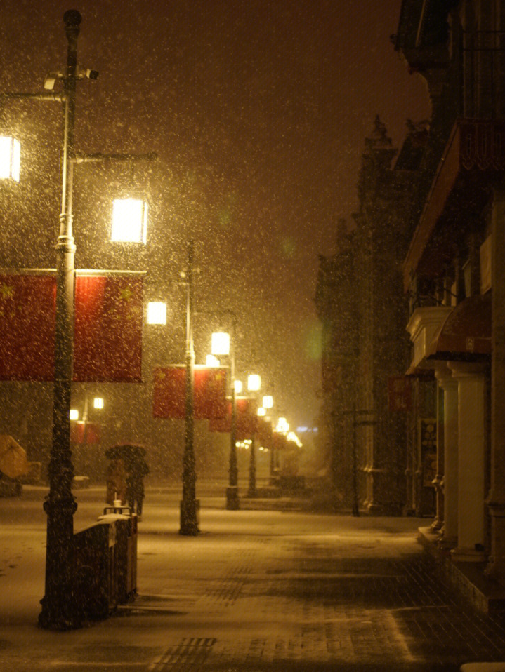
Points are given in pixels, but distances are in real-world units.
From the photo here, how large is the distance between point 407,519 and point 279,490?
2199cm

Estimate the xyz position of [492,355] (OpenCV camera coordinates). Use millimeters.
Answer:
(3418, 273, 18249)

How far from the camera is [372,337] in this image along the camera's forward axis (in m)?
43.9

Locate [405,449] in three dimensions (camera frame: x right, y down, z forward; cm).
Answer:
(509, 377, 4261)

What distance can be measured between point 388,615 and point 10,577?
21.5 ft

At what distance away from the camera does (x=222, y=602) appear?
16.3 m

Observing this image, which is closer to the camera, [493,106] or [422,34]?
[493,106]

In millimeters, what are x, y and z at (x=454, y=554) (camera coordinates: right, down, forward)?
(3182, 3451, 20321)

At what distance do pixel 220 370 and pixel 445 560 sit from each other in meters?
12.5

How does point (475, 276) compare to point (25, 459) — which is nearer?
point (475, 276)

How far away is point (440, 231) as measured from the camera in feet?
73.7

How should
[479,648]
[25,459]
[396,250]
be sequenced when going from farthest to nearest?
[396,250] > [25,459] > [479,648]

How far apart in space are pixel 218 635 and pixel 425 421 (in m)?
23.0

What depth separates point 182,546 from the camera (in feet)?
84.7

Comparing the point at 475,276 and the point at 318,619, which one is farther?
the point at 475,276

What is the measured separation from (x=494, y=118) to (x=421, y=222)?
5801mm

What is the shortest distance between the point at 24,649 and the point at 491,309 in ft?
29.8

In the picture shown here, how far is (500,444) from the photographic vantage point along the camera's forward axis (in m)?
18.0

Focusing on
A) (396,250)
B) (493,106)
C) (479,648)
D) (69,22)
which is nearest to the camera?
(479,648)

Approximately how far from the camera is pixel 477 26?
2154cm

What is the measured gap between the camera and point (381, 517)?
39973mm

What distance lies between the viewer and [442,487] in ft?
86.9

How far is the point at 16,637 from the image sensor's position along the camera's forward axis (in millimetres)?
13073
